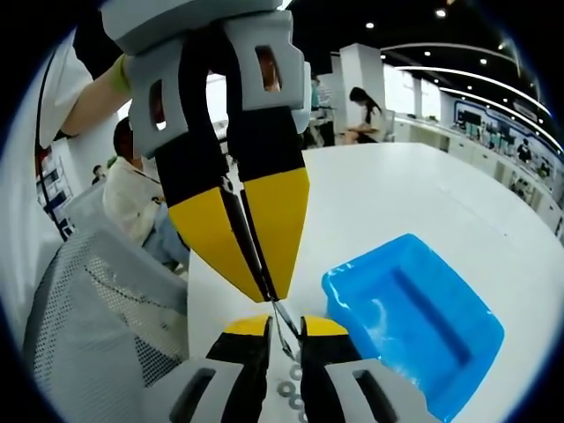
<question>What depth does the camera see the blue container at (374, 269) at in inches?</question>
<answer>Approx. 6.7 in.</answer>
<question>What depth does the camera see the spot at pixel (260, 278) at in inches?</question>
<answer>Approx. 2.8 in.</answer>
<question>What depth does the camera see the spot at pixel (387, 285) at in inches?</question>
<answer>Approx. 7.1 in.</answer>
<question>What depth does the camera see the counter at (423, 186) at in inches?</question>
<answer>Approx. 14.4 in.</answer>
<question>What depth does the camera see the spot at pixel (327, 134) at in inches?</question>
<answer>Approx. 89.4 in.</answer>
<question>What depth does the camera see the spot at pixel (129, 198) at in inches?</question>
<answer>Approx. 23.3 in.</answer>
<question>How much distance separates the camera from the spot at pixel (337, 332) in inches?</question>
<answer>Approx. 3.0 in.</answer>
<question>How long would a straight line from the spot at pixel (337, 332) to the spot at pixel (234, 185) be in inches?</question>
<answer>Approx. 17.6 in.</answer>
